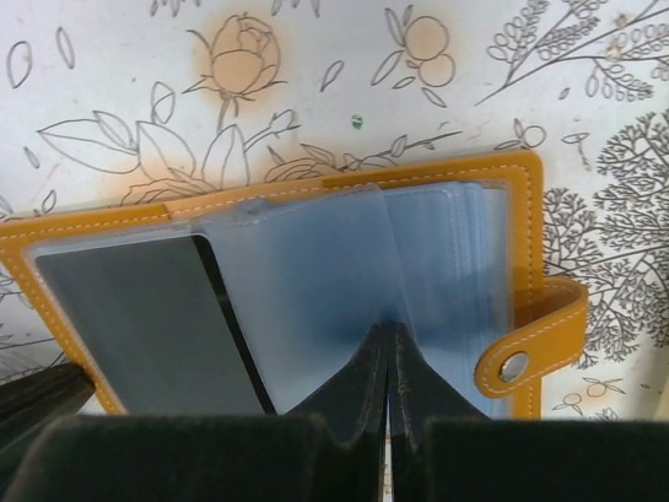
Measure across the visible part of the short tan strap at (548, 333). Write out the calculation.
True span ~ 4.0 cm
Opposite edges: (496, 396), (586, 289)
Span in pixels = sqrt((586 - 496)**2 + (396 - 289)**2) = 140 px
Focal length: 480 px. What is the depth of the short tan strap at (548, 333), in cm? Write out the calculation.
Depth = focal length * true span / span in pixels = 480 * 4.0 / 140 = 13.7 cm
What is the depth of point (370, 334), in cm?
13.4
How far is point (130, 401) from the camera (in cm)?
16.8
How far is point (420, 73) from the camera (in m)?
0.117
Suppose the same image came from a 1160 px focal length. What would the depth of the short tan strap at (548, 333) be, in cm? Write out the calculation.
Depth = focal length * true span / span in pixels = 1160 * 4.0 / 140 = 33.1 cm
